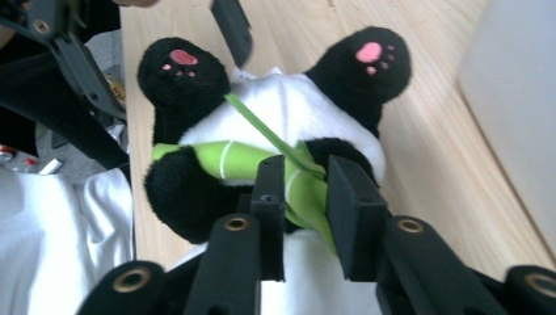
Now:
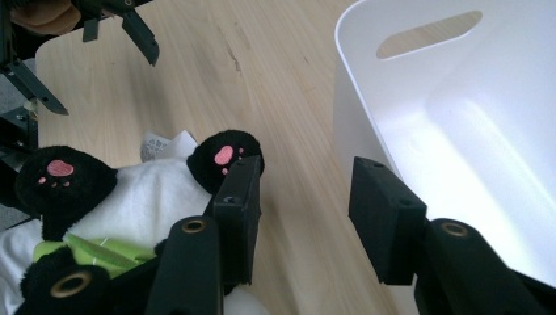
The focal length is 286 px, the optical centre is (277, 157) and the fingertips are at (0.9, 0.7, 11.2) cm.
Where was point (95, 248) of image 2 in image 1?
[221, 149]
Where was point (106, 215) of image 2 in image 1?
[225, 121]
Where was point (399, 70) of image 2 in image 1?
out of view
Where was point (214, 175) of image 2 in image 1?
[356, 75]
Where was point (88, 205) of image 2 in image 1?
[205, 108]
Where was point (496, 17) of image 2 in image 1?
out of view
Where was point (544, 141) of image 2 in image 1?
out of view
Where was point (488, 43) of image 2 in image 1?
out of view
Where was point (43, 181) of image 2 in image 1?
[168, 68]
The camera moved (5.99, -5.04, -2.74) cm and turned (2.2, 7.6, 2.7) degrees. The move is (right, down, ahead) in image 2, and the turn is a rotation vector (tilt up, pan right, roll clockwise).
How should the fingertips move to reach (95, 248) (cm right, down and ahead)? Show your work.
Match in image 1: (221, 149)
Lens distortion: small
Without the rotation = (221, 149) rotated by (-2.2, -7.6, -2.7) degrees = (180, 164)
Shift in x = 180 - 95 = 85 px
Pixels from centre = 180 - 277 = -97 px
Depth = (focal length * move right - pixels from centre * move ahead) / shift = (286 * 5.99 - (-97) * (-2.74)) / 85 = (1713.14 - 265.78) / 85 = 1447.36 / 85 = 17.0 cm
Right of the camera ~ -11.0 cm
Down from the camera ~ 5.5 cm
Offset = (right, down, depth) - fingertips = (-11.0, 5.5, 17.0) - (0.9, 0.7, 11.2) = (-11.9, 4.8, 5.8) cm
If I closed now, would that point be between the fingertips? no
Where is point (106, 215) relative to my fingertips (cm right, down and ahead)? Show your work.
Match in image 1: (225, 121)
Lens distortion: small
Without the rotation = (225, 121) rotated by (-2.2, -7.6, -2.7) degrees = (183, 135)
Shift in y = 135 - 215 = -80 px
Pixels from centre = 135 - 157 = -22 px
Depth = (focal length * move down - pixels from centre * move ahead) / shift = (286 * (-5.04) - (-22) * (-2.74)) / (-80) = (-1441.44 - 60.28) / (-80) = -1501.72 / (-80) = 18.8 cm
Right of the camera = (x - centre x) * depth / focal length = (106 - 277) * 18.8 / 286 = -11.2 cm
Down from the camera = (y - centre y) * depth / focal length = (215 - 157) * 18.8 / 286 = 3.8 cm
Offset = (right, down, depth) - fingertips = (-11.2, 3.8, 18.8) - (0.9, 0.7, 11.2) = (-12.1, 3.1, 7.6) cm
If I closed now, would that point be between the fingertips? no
